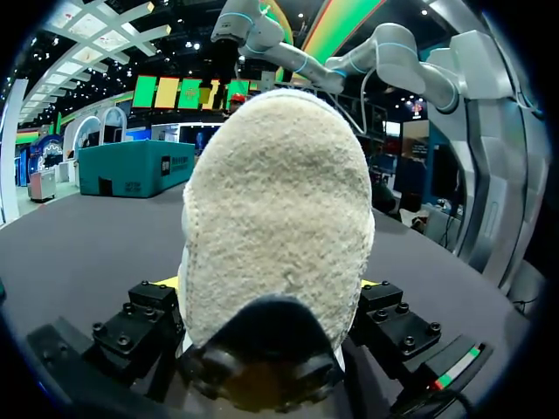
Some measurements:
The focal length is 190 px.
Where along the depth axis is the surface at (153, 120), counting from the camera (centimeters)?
398.7cm.
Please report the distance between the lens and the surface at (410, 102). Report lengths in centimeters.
269.1cm.
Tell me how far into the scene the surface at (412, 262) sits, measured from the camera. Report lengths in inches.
7.7in.
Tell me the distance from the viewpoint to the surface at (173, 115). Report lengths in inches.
160.6in.
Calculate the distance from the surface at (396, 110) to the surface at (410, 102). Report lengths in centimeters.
46.2cm.
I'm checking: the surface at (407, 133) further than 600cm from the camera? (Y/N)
N.
